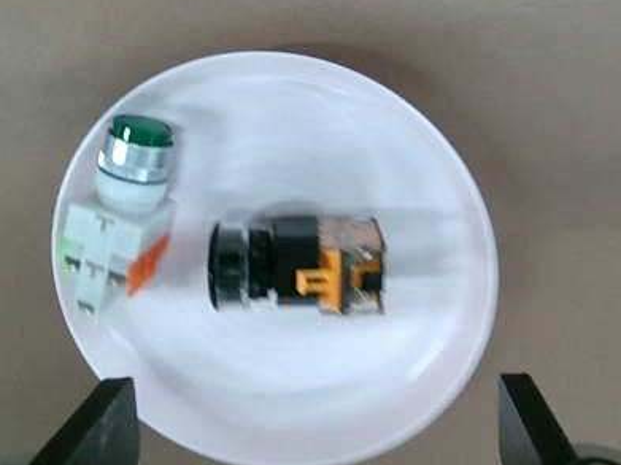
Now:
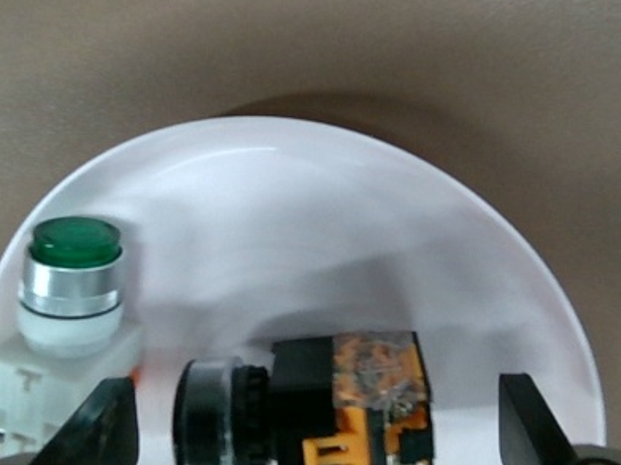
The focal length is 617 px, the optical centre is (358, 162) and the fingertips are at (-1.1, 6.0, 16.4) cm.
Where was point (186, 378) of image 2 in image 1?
[217, 232]
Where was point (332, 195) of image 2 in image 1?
[328, 117]
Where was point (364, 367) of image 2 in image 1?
[340, 233]
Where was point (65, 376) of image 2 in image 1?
[131, 223]
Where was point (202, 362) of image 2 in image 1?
[227, 223]
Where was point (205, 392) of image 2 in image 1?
[231, 241]
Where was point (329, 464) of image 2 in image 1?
[312, 290]
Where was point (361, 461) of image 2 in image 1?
[334, 289]
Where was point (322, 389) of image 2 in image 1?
[312, 238]
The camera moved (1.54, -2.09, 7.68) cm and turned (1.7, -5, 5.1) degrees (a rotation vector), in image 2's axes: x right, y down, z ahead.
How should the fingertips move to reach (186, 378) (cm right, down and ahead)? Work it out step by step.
Match in image 1: (217, 232)
Lens distortion: small
Without the rotation = (217, 232) rotated by (-1.7, 5, -5.1) degrees = (280, 259)
Shift in y = 259 - 378 = -119 px
Pixels from centre = 259 - 162 = 97 px
Depth = (focal length · move down - pixels from centre · move ahead) / shift = (617 · (-2.09) - 97 · 7.68) / (-119) = (-1289.53 - 744.96) / (-119) = -2034.49 / (-119) = 17.1 cm
Right of the camera = (x - centre x) · depth / focal length = (186 - 358) · 17.1 / 617 = -4.8 cm
Down from the camera = (y - centre y) · depth / focal length = (378 - 162) · 17.1 / 617 = 6.0 cm
From the fingertips = (right, down, depth) - fingertips = (-4.8, 6.0, 17.1) - (-1.1, 6.0, 16.4) = (-3.7, 0.0, 0.7) cm
Between the fingers? maybe
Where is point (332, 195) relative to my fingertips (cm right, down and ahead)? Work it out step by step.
Match in image 1: (328, 117)
Lens distortion: small
Without the rotation = (328, 117) rotated by (-1.7, 5, -5.1) degrees = (379, 136)
Shift in y = 136 - 195 = -59 px
Pixels from centre = 136 - 162 = -26 px
Depth = (focal length · move down - pixels from centre · move ahead) / shift = (617 · (-2.09) - (-26) · 7.68) / (-59) = (-1289.53 - (-199.68)) / (-59) = -1089.85 / (-59) = 18.5 cm
Right of the camera = (x - centre x) · depth / focal length = (332 - 358) · 18.5 / 617 = -0.8 cm
Down from the camera = (y - centre y) · depth / focal length = (195 - 162) · 18.5 / 617 = 1.0 cm
From the fingertips = (right, down, depth) - fingertips = (-0.8, 1.0, 18.5) - (-1.1, 6.0, 16.4) = (0.3, -5.0, 2.1) cm
Between the fingers? no
